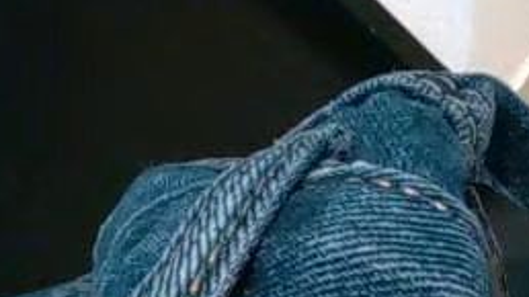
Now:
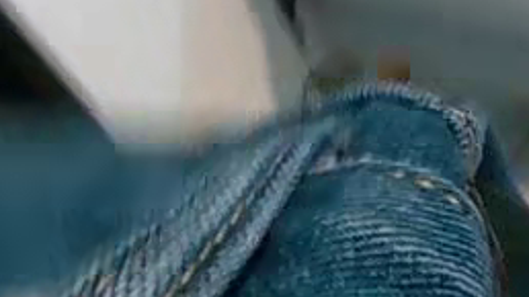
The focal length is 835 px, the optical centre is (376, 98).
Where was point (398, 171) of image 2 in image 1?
on the gripper
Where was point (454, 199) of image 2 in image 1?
on the gripper
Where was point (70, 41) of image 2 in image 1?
out of view
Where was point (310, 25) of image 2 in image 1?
out of view
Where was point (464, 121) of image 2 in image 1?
on the gripper
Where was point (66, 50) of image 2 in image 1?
out of view
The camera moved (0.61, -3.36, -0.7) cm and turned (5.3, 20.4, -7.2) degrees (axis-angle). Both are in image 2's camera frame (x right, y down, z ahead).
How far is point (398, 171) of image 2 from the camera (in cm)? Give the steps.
In image 1: it moves with the camera, so can't triangulate
Depth ≈ 8.2 cm
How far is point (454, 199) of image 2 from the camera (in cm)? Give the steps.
In image 1: it moves with the camera, so can't triangulate
Depth ≈ 7.8 cm
